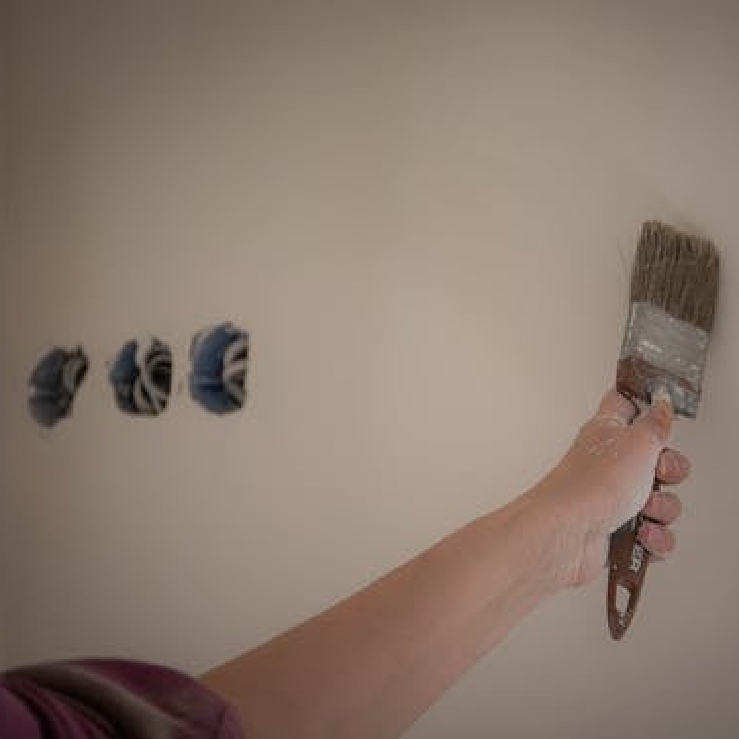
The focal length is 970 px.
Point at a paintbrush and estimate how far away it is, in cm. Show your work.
Location: (659, 367)
Edge pixels: (616, 638), (683, 234)
Size in pixels = √((683 − 616)² + (638 − 234)²) = 410 px
Actual size ≈ 23.6 cm
Depth = focal length × actual size / size in pixels = 970 × 23.6 / 410 = 55.8 cm
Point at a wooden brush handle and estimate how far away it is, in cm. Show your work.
Location: (626, 575)
Edge pixels: (616, 640), (655, 481)
Size in pixels = √((655 − 616)² + (640 − 481)²) = 164 px
Actual size ≈ 9.4 cm
Depth = focal length × actual size / size in pixels = 970 × 9.4 / 164 = 55.6 cm
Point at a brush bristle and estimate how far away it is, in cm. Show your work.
Location: (677, 273)
Edge pixels: (641, 228), (710, 328)
Size in pixels = √((710 − 641)² + (328 − 228)²) = 121 px
Actual size ≈ 7.0 cm
Depth = focal length × actual size / size in pixels = 970 × 7.0 / 121 = 56.1 cm
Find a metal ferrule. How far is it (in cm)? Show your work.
Location: (665, 355)
Edge pixels: (638, 302), (696, 410)
Size in pixels = √((696 − 638)² + (410 − 302)²) = 123 px
Actual size ≈ 7.1 cm
Depth = focal length × actual size / size in pixels = 970 × 7.1 / 123 = 56.0 cm
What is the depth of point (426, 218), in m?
0.658
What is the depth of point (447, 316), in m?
0.648
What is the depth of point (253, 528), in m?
0.745
